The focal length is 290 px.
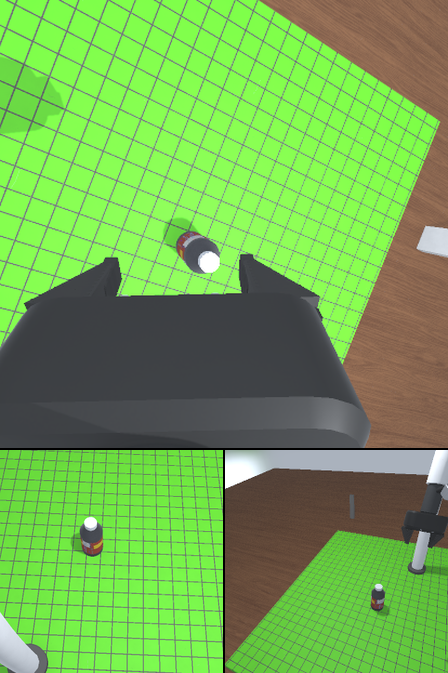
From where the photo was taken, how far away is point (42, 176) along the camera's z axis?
0.449 meters

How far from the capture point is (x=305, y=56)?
1.899 feet

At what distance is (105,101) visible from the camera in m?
0.467

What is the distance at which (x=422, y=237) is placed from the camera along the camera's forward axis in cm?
168.6

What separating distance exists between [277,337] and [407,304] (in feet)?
6.455

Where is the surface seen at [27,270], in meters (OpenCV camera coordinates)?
(-0.328, 0.077, 0.458)

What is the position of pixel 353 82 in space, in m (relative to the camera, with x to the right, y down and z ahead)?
(0.262, -0.291, 0.622)

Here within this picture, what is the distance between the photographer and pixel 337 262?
0.666m

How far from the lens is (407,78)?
5.037 feet

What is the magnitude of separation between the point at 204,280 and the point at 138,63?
0.405 meters

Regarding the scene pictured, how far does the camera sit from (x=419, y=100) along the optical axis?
1577 millimetres

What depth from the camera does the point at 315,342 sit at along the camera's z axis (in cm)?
8.9

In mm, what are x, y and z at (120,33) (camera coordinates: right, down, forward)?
(-172, -314, 462)

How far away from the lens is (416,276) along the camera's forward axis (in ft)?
5.659
